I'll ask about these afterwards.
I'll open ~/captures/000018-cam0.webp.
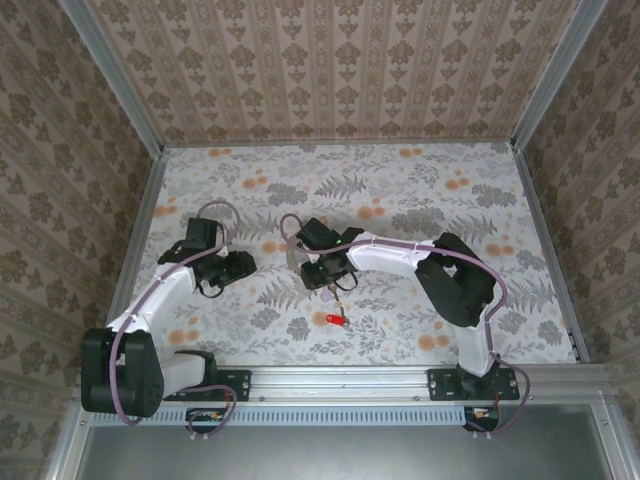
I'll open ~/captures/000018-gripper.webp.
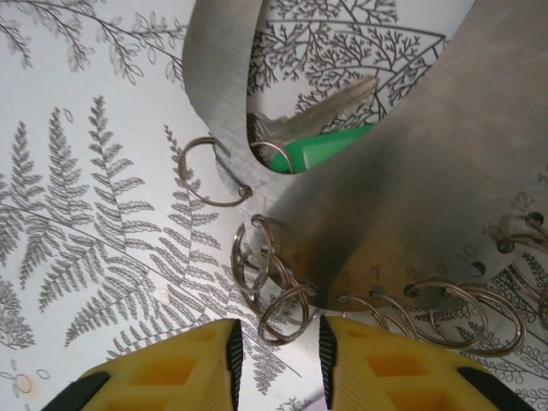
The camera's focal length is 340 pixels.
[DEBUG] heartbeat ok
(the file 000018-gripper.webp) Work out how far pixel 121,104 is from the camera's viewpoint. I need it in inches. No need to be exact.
5 inches
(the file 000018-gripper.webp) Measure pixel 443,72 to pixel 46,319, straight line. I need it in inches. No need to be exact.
7 inches
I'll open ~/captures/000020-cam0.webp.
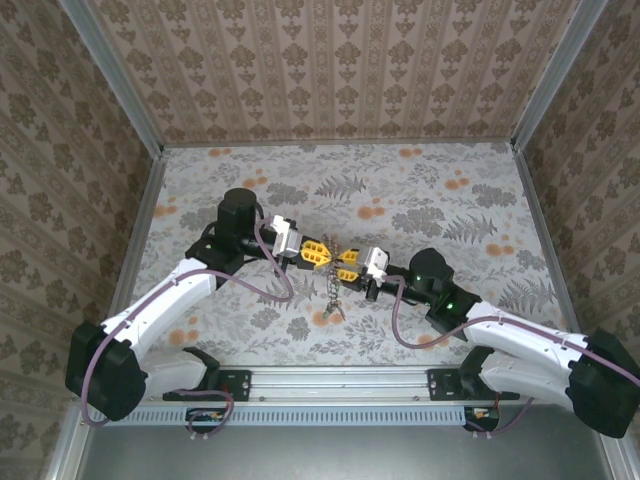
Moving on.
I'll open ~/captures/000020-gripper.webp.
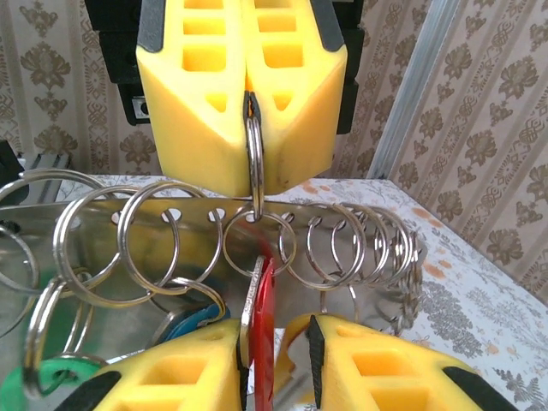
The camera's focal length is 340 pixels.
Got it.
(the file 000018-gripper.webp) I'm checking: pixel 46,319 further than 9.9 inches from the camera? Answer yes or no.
no
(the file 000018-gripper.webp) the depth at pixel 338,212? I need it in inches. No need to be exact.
4 inches
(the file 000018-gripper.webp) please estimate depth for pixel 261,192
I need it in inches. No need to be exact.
4 inches
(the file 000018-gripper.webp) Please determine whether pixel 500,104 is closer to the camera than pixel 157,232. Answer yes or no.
yes
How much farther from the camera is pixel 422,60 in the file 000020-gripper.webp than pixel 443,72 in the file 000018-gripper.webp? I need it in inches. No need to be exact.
26 inches
